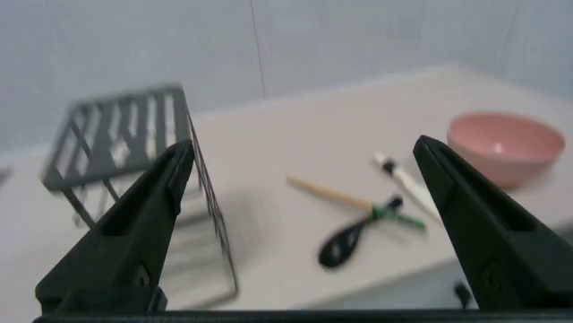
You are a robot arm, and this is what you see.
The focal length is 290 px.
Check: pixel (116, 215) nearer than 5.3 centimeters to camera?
No.
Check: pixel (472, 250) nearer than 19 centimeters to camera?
Yes.
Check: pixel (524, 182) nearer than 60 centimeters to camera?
Yes.
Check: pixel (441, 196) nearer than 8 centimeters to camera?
No.
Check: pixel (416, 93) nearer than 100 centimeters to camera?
Yes.
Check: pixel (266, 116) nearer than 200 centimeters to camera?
Yes.
